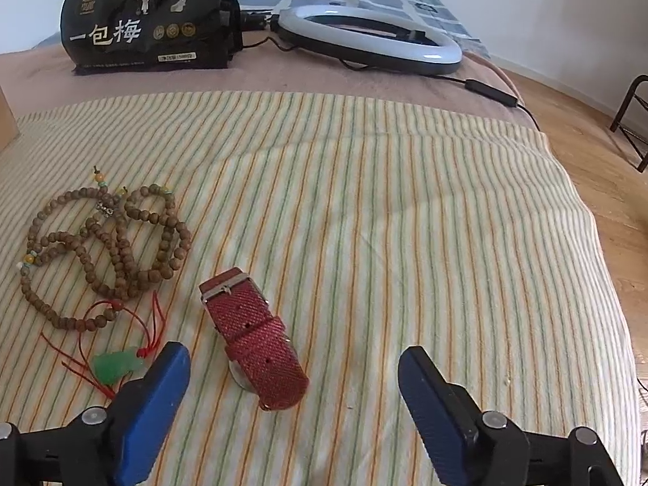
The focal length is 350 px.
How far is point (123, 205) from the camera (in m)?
0.210
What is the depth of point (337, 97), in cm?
29.2
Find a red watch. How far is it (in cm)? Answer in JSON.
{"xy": [259, 344], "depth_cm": 11.1}
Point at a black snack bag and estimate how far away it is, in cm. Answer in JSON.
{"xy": [164, 9], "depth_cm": 29.8}
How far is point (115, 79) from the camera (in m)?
0.341
